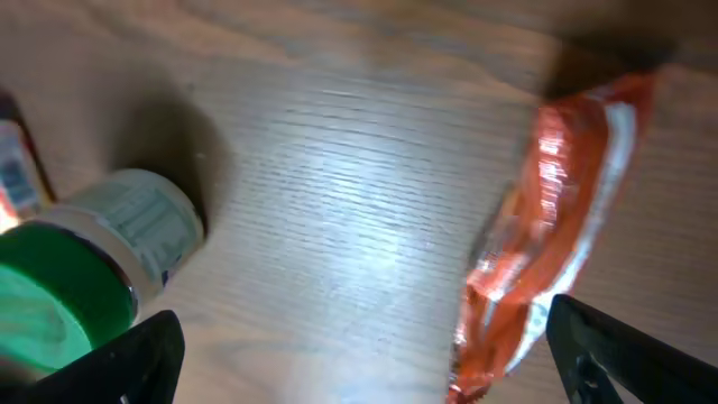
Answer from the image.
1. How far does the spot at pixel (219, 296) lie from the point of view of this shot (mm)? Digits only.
247
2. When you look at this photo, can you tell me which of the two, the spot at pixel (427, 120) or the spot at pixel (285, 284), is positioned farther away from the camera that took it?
spot at pixel (285, 284)
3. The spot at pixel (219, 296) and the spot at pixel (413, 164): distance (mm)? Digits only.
165
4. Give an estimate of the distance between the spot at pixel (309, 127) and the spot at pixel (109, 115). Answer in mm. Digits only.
113
